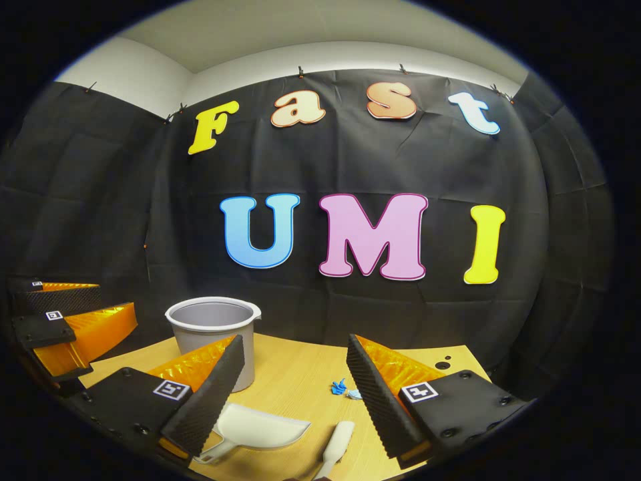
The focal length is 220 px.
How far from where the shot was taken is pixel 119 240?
636mm

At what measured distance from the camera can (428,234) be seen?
1.969ft

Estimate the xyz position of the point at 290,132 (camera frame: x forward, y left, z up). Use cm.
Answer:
(67.6, 9.8, 44.3)

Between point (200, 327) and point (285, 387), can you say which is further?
point (285, 387)

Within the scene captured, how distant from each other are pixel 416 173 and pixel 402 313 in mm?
513

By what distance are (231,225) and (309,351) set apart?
59.9 centimetres

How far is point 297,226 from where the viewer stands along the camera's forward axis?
2.296 ft

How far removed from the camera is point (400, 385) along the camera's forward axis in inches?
2.84

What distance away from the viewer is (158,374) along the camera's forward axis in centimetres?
6.2

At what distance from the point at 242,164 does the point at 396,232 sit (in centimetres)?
61.4

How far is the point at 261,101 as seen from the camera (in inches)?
26.87

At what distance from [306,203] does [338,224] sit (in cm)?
13.2

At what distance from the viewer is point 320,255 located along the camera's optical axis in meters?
0.691

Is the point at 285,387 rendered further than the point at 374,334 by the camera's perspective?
No

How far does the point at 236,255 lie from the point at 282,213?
10.31 inches

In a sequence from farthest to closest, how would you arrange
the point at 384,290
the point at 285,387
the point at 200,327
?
the point at 384,290 > the point at 285,387 > the point at 200,327

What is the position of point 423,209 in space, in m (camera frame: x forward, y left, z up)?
(0.596, -0.319, 0.108)

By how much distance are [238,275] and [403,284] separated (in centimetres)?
59.8

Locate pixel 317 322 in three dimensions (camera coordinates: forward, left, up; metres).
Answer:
(0.716, 0.005, -0.333)

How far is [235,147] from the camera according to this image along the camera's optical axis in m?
0.721

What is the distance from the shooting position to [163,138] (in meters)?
0.714

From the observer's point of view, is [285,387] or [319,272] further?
[319,272]

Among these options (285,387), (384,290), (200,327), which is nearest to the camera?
(200,327)
